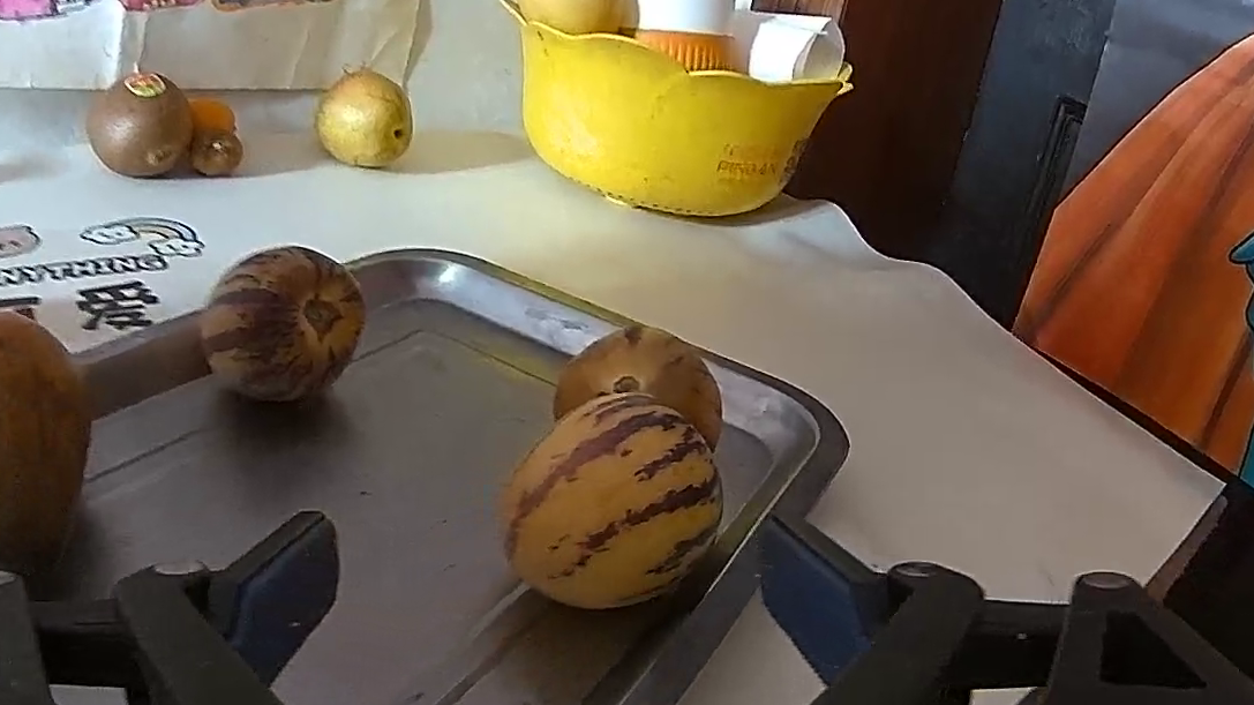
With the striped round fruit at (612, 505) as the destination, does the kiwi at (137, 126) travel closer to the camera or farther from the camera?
closer
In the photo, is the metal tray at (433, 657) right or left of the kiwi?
right
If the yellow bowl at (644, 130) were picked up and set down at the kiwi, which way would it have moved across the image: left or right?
left
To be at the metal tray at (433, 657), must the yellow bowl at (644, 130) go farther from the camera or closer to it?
closer
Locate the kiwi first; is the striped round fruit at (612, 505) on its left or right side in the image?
right
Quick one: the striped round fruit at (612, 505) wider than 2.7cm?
Yes
